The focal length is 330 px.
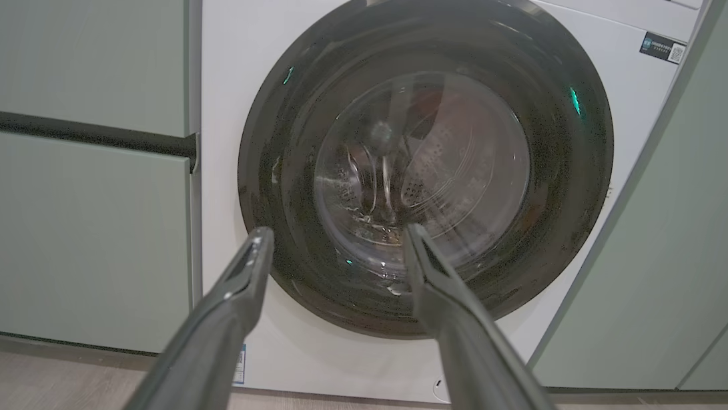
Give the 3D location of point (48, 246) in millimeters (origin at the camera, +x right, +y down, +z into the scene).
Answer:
(-487, 64, 466)

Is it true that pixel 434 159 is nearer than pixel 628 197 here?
Yes

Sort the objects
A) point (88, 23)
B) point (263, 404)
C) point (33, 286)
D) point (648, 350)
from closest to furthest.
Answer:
point (88, 23), point (33, 286), point (263, 404), point (648, 350)

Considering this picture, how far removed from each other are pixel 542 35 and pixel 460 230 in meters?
0.283

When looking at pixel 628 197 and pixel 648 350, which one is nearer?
pixel 628 197

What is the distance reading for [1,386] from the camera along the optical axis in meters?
0.540

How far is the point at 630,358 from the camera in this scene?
0.688 metres

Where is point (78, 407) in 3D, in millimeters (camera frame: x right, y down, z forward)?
(-512, 365, 544)

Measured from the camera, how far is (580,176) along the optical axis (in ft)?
1.463

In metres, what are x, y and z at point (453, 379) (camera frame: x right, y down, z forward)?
(0.020, 0.039, 0.074)

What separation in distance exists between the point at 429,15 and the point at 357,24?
0.079 metres

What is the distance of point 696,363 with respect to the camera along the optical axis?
72.9 cm

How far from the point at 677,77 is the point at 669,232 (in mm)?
265

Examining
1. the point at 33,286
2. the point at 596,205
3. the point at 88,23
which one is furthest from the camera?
the point at 33,286

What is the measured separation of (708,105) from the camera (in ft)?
1.547

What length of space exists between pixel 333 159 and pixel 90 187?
347mm

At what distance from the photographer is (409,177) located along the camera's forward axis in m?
0.487

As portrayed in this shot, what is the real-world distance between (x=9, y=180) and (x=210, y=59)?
0.354 meters

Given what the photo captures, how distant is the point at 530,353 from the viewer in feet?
2.086

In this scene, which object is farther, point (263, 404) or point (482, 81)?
point (263, 404)

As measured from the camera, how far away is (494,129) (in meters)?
0.452

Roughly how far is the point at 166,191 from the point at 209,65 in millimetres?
190

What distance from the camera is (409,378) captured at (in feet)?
2.072
